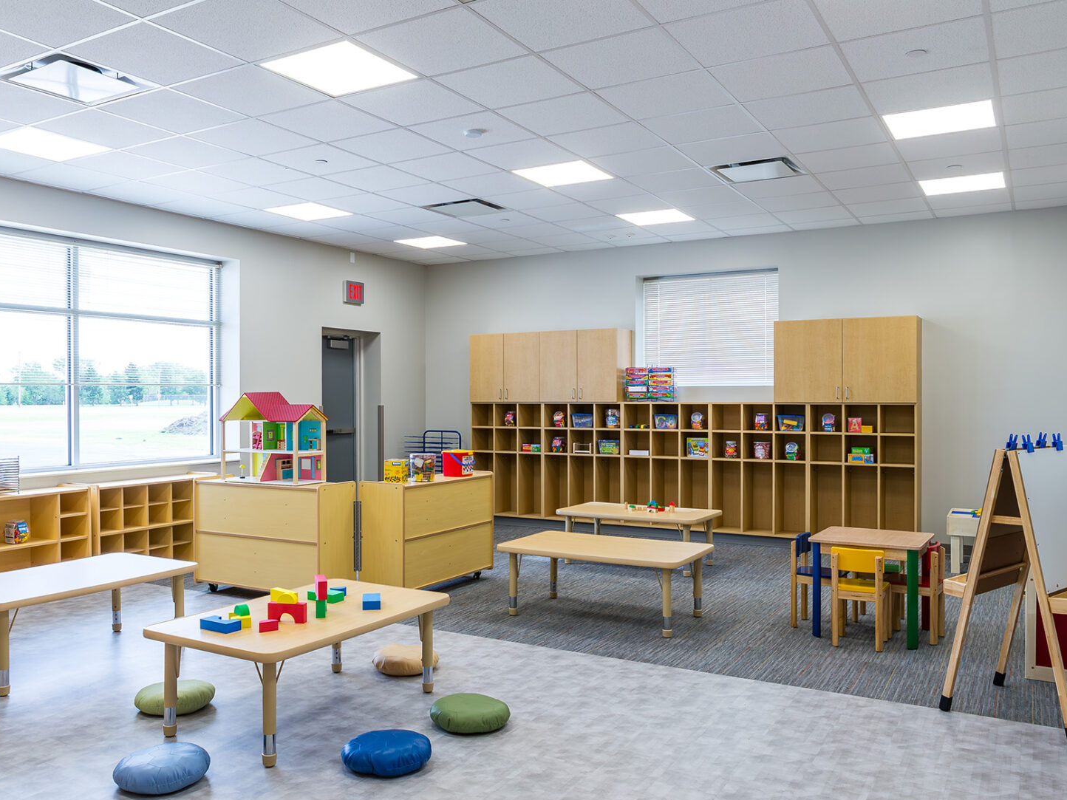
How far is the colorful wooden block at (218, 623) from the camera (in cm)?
368.8
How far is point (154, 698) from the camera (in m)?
3.971
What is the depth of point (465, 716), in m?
3.729
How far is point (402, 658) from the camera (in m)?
4.480
